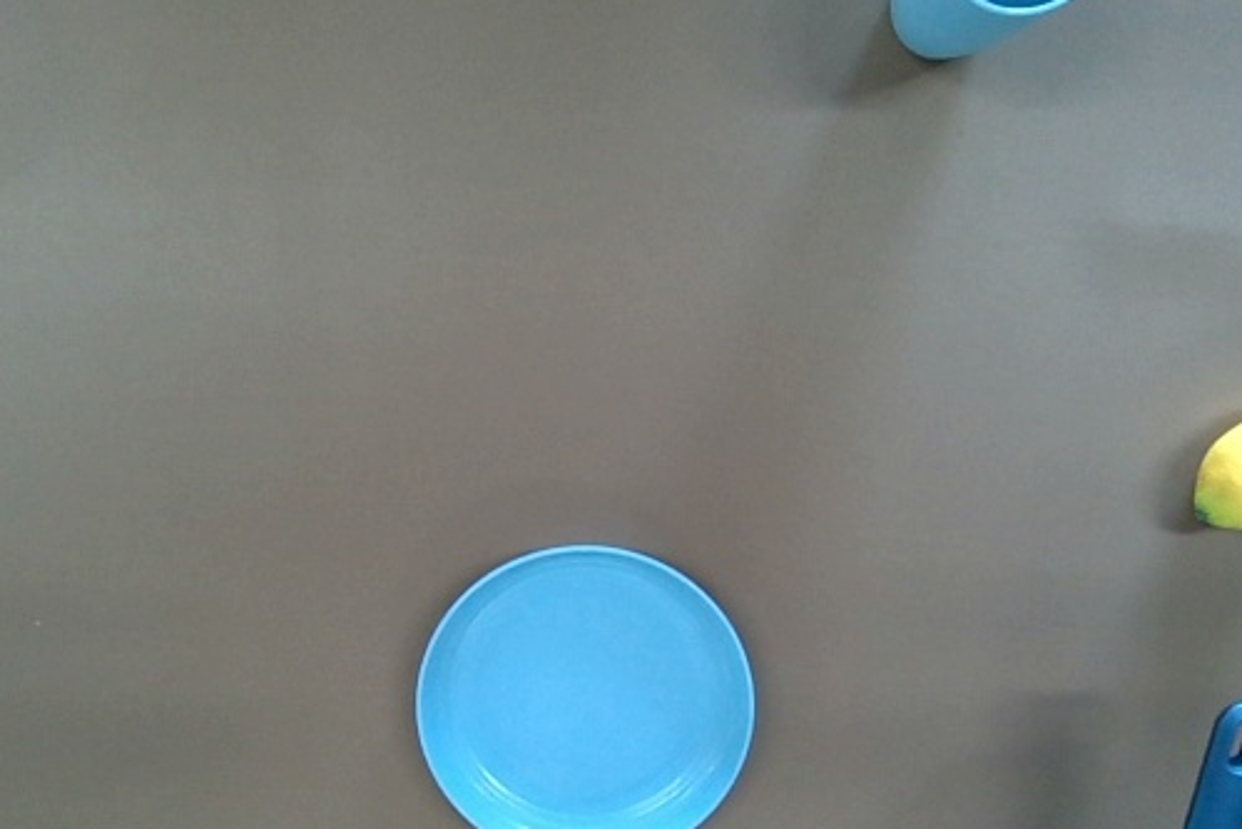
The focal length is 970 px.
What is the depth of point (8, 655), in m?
0.601
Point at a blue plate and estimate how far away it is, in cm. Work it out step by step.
Pixel: (583, 690)
Edges: (416, 705), (752, 705)
Size in the image = 752 - 416 = 336 px
True size ≈ 20.0 cm
Distance from the camera = focal length × true size / size in the image = 970 × 20.0 / 336 = 57.7 cm
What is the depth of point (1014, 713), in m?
0.580
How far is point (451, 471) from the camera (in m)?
0.568
